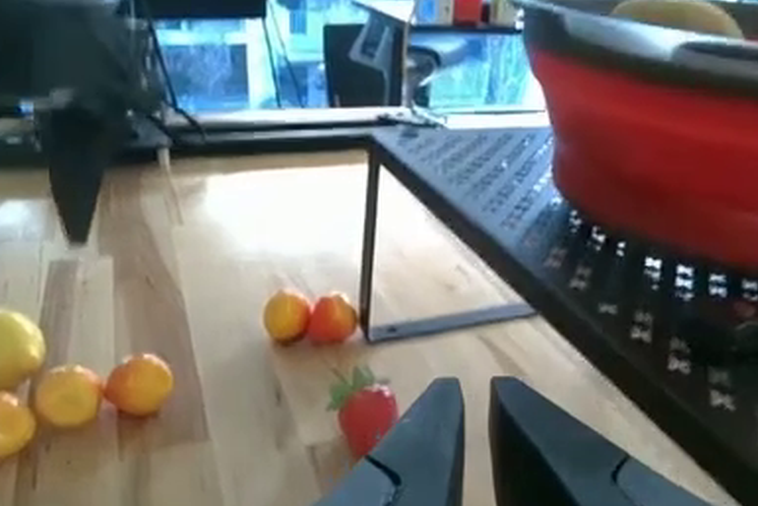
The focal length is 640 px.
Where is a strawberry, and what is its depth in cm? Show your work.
Position in the image: (365, 404)
Endpoints: (340, 420), (393, 395)
Size in the image = √((393 - 340)² + (420 - 395)²) = 59 px
Real size ≈ 3.0 cm
Distance = focal length × real size / size in the image = 640 × 3.0 / 59 = 32.5 cm
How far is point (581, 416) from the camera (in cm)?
36.2
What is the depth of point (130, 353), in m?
0.384
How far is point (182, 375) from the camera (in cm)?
37.0
